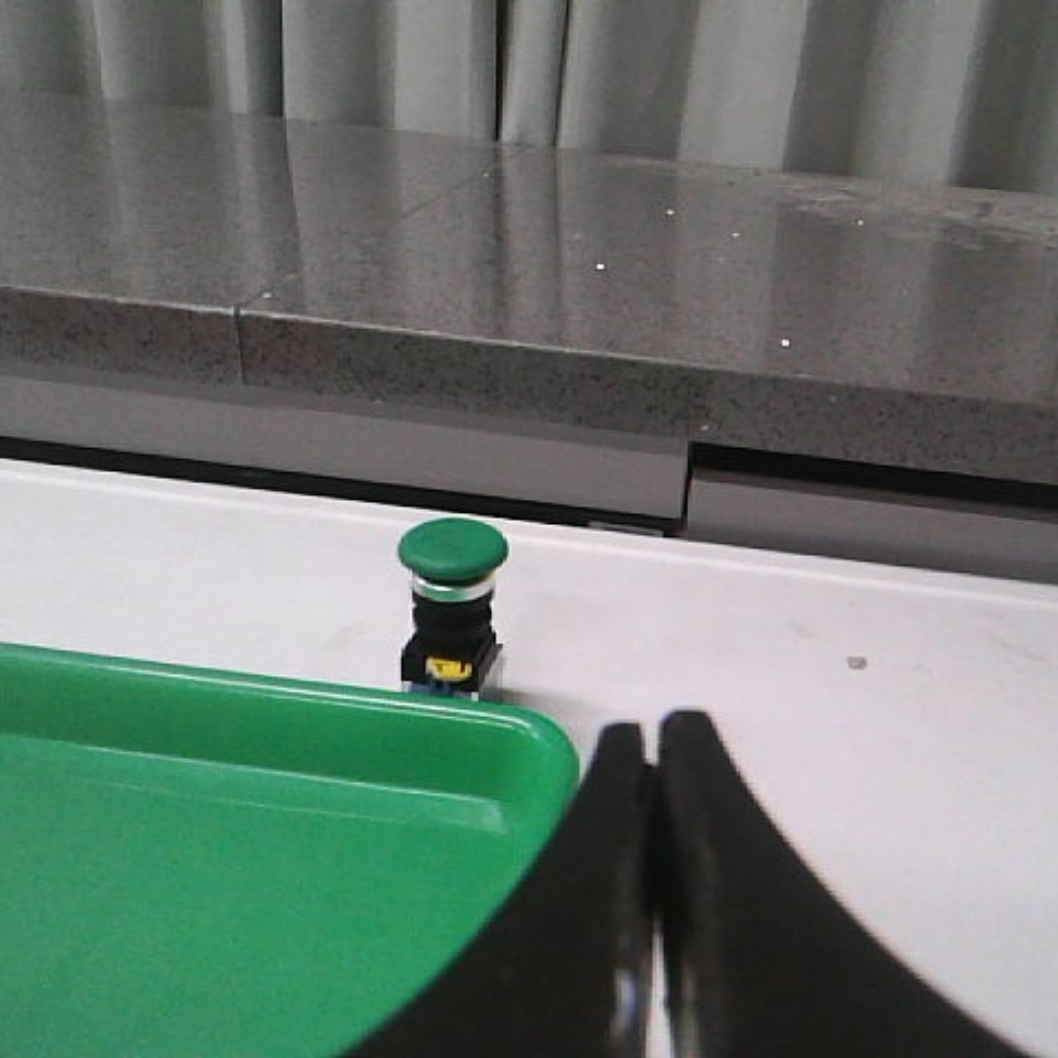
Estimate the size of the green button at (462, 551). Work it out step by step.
Real span ≈ 3.7 cm
Opposite edges: (400, 551), (508, 551)
Span in the image = 508 − 400 = 108 px
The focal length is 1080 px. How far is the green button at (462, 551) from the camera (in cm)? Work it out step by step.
Distance from the camera = focal length × real span / span in the image = 1080 × 3.7 / 108 = 37.0 cm
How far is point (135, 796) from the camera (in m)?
0.363
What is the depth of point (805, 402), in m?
0.507
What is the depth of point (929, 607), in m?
0.513
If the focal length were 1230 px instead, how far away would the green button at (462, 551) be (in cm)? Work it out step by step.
Distance from the camera = focal length × real span / span in the image = 1230 × 3.7 / 108 = 42.1 cm
